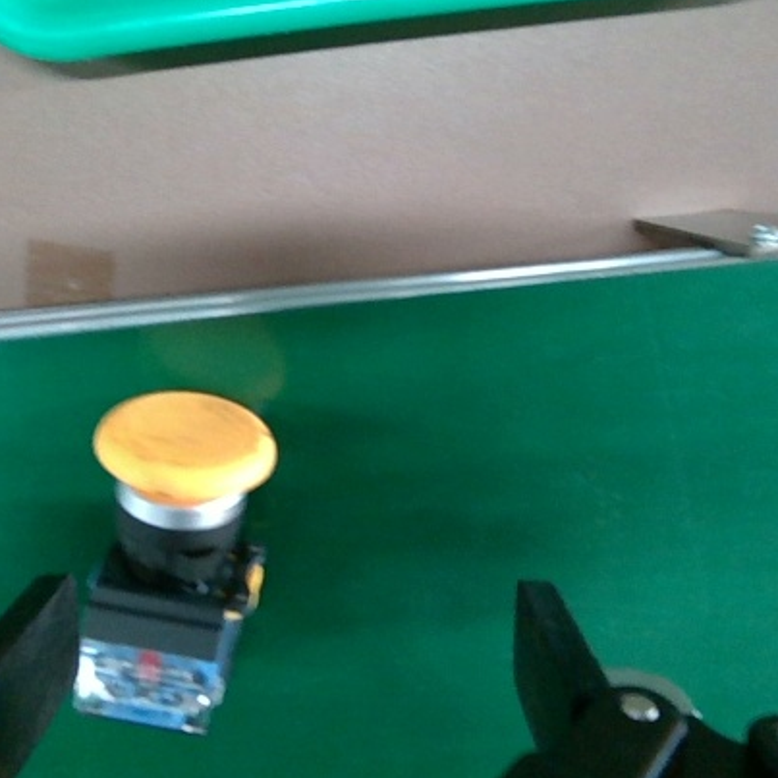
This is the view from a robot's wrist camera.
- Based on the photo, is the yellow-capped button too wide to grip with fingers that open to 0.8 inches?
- Yes.
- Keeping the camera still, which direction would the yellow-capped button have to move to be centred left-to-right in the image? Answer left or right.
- Right.
